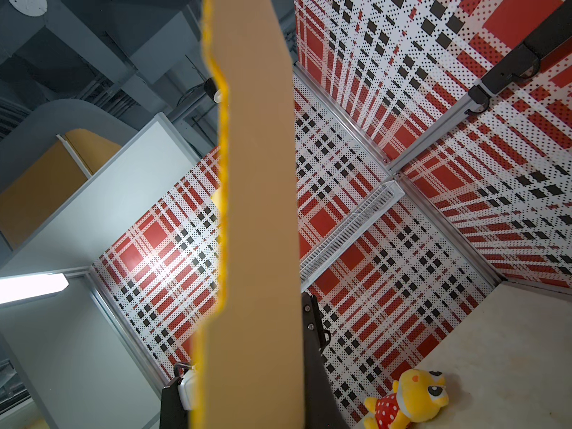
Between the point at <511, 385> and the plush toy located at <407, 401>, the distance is 20 centimetres.
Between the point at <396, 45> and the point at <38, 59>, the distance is 268 centimetres.
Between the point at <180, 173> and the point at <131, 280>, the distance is 40 centimetres.
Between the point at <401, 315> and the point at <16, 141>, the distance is 224 centimetres.
